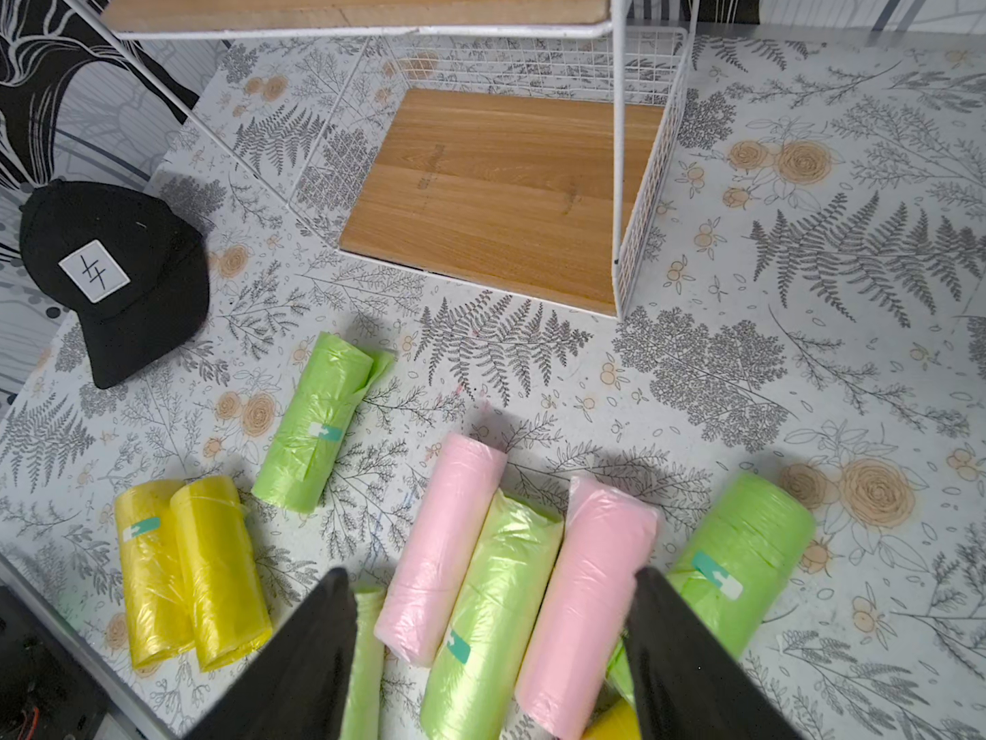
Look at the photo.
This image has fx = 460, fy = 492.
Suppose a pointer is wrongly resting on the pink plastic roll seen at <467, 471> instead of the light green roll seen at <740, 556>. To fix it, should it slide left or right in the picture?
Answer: right
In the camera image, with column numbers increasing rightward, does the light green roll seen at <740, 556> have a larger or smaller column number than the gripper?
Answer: larger
